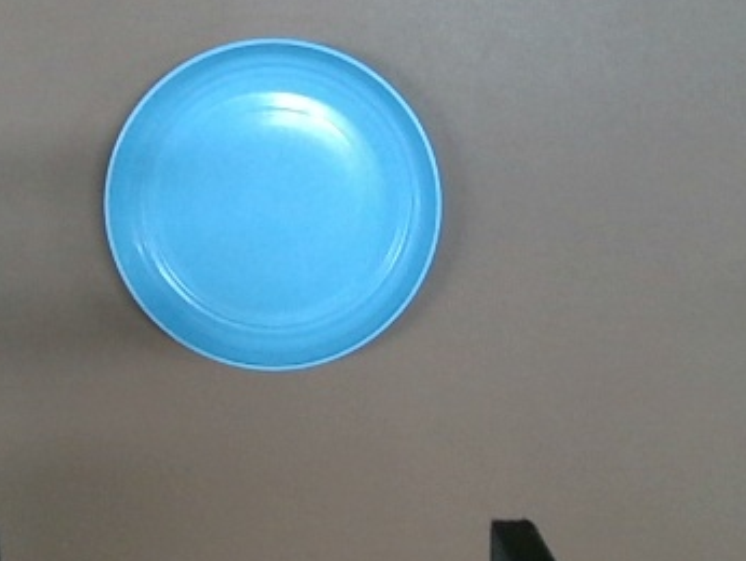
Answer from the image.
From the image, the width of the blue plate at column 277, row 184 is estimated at 7.8 in.
